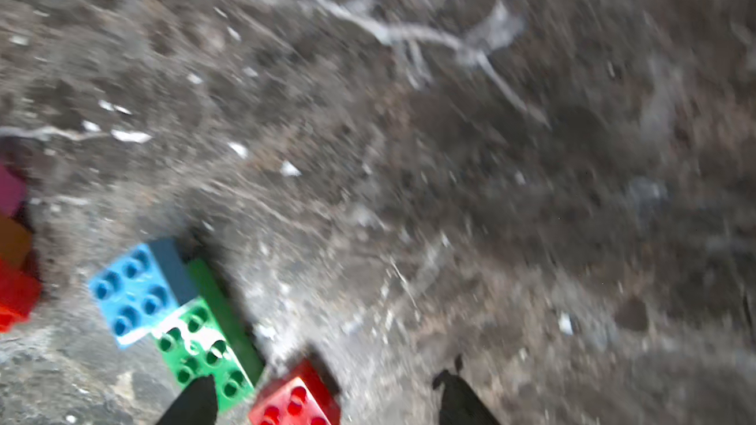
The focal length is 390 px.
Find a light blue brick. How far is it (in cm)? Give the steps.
Position in the image: (145, 285)
Endpoints: (123, 255), (162, 320)
Apparent size = sqrt((162 - 123)^2 + (320 - 255)^2) = 76 px
True size ≈ 3.0 cm
Depth = focal length * true size / apparent size = 390 * 3.0 / 76 = 15.4 cm
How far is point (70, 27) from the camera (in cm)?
20.7
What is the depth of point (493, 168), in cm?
18.9
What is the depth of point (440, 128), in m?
0.191
